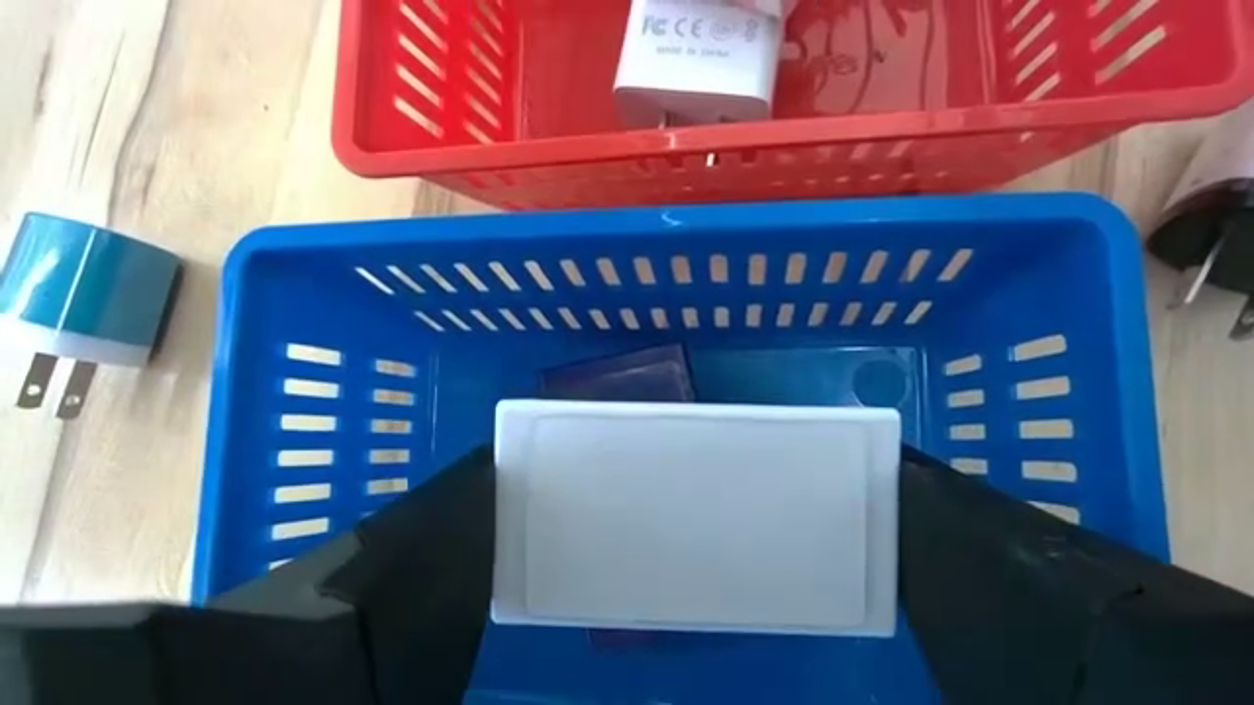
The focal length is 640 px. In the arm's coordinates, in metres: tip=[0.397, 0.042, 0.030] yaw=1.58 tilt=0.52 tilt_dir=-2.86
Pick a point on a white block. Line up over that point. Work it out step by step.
White block: at (690, 514)
Where the gripper would land: (691, 469)
Error right in the image ≈ 0.001 m
Error up in the image ≈ -0.007 m
Image right, in the arm's axes = (cos(yaw), sin(yaw)) = (cos(1.58), sin(1.58)) = (-0.009, 1.000)
Image up, in the arm's axes = (-sin(yaw), cos(yaw)) = (-1.000, -0.009)
Move = error right * image right + error up * image up = 0.001 * (-0.009, 1.000) + (-0.007) * (-1.000, -0.009) = (0.007, 0.001) m
Goal = tip + move = (0.397, 0.042) + (0.007, 0.001) = (0.404, 0.043) m
Length of the move = sqrt(0.007^2 + 0.001^2) = 0.007 m
Lined up to begin with (within 0.02 m)? 0.007 < 0.02, so yes
